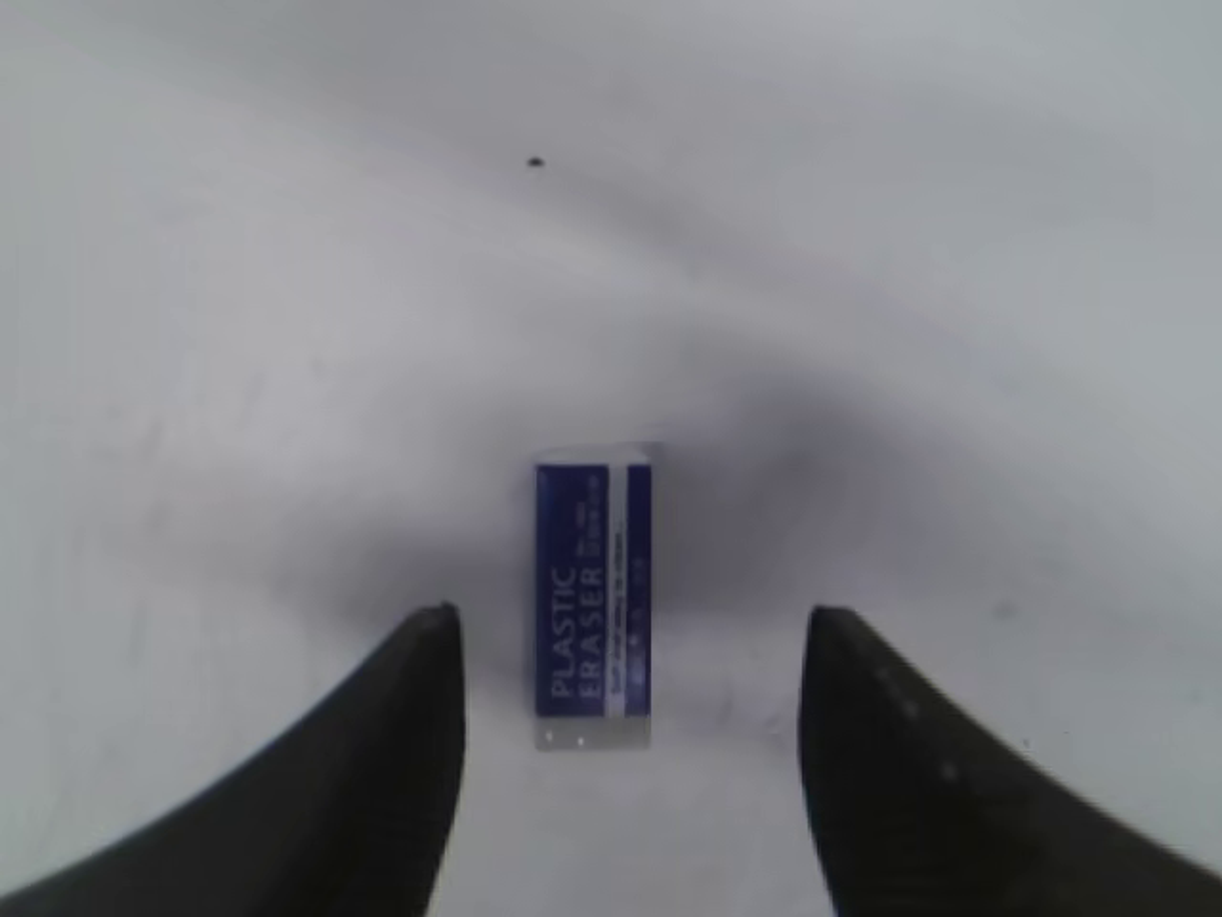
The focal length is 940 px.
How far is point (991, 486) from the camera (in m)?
0.171
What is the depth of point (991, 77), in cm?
16.2
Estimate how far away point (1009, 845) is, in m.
0.070
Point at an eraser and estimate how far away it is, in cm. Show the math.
Location: (596, 593)
Opposite edges: (535, 597), (650, 598)
Size in the image = sqrt((650 - 535)**2 + (598 - 597)**2) = 115 px
Actual size ~ 1.9 cm
Distance from the camera = focal length * actual size / size in the image = 940 * 1.9 / 115 = 15.5 cm
